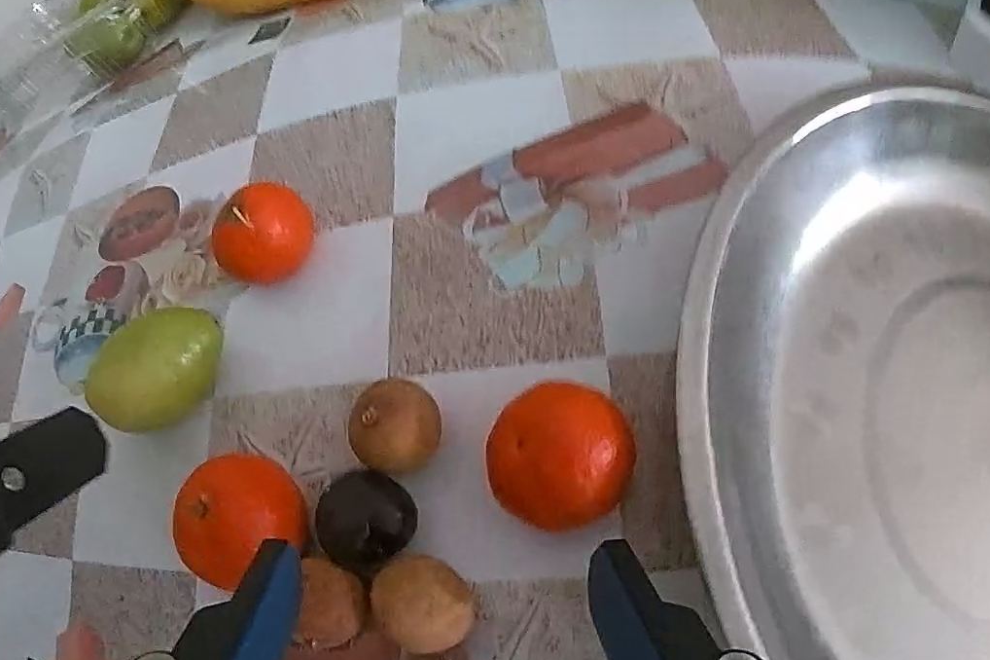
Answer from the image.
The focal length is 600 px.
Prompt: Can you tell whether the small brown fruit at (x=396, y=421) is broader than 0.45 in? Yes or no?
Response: Yes.

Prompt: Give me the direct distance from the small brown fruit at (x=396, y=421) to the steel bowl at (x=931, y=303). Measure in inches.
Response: Approximately 7 in.

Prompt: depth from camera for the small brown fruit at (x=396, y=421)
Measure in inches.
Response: Approximately 6 in.

